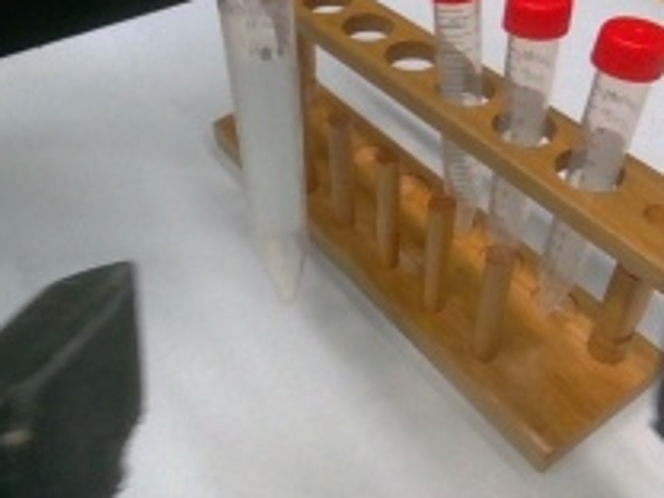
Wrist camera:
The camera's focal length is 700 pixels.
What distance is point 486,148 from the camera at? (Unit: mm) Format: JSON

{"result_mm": 242}

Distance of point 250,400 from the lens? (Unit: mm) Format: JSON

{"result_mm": 272}

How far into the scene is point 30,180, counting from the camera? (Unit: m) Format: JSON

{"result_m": 0.37}

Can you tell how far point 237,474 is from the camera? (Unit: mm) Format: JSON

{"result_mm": 251}

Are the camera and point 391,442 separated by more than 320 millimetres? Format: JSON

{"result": false}

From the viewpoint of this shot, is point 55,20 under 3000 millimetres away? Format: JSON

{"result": true}

